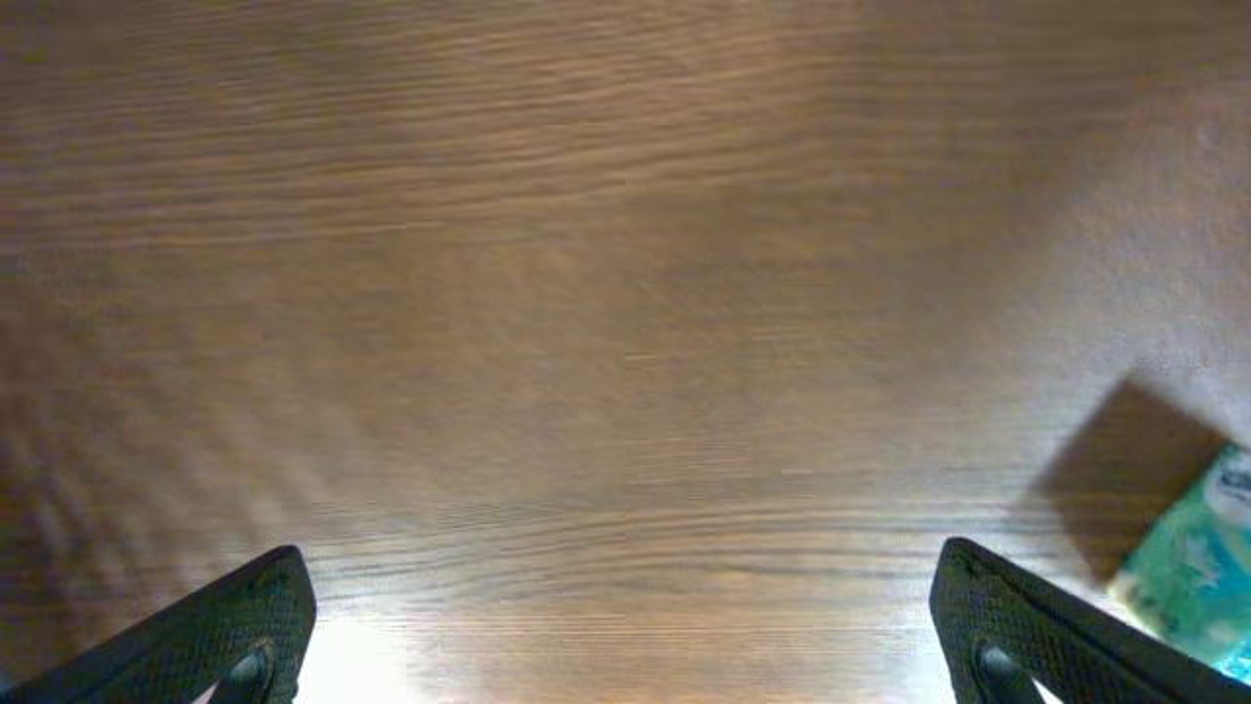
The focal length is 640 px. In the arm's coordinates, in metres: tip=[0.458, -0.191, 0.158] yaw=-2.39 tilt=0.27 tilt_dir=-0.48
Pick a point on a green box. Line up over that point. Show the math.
Green box: at (1195, 564)
Spot straight below the gripper: (662, 356)
Gap right in the image ≈ 0.195 m
Gap up in the image ≈ -0.066 m
Image right, in the arm's axes = (cos(yaw), sin(yaw)) = (cos(-2.39), sin(-2.39)) = (-0.731, -0.683)
Image up, in the arm's axes = (-sin(yaw), cos(yaw)) = (0.683, -0.731)
Move = gap right × image right + gap up × image up = 0.195 × (-0.731, -0.683) + (-0.066) × (0.683, -0.731) = (-0.188, -0.085) m
Target = tip + move = (0.458, -0.191) + (-0.188, -0.085) = (0.270, -0.276) m
Distance to move = √((-0.188)² + (-0.085)²) = 0.206 m
Lined up to begin with (within 0.02 m)? 0.206 ≥ 0.02, so no
